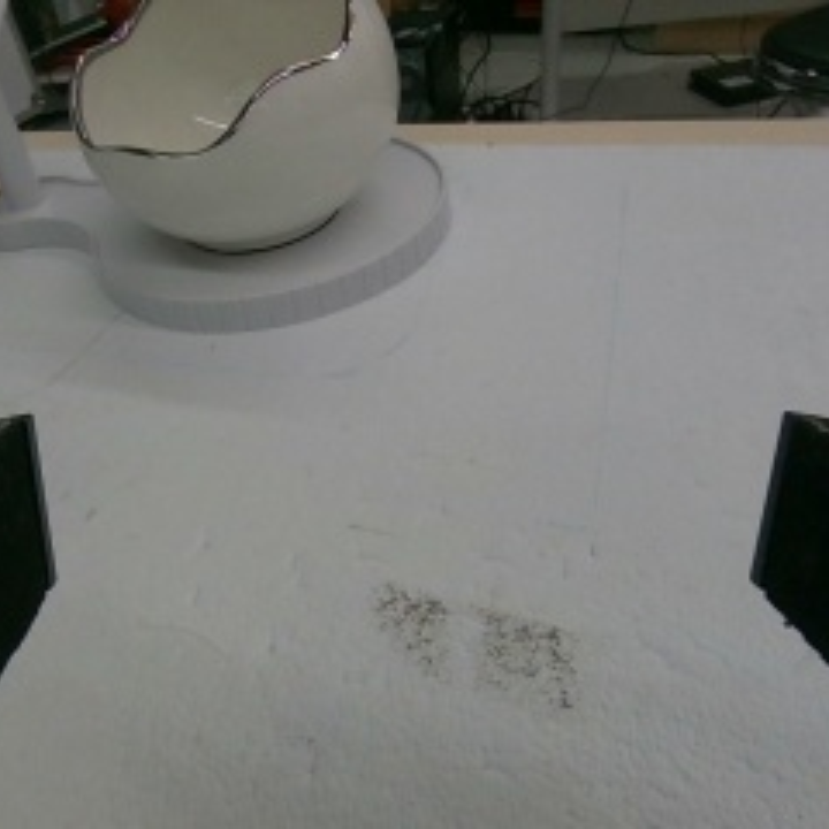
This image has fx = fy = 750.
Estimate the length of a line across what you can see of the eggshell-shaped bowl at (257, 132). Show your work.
Physical span ≈ 12.9 cm
Edge pixels: (74, 126), (395, 126)
Span in the image = 395 − 74 = 321 px
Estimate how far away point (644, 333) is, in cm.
26.3
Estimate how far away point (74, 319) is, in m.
0.33
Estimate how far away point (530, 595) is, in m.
0.19
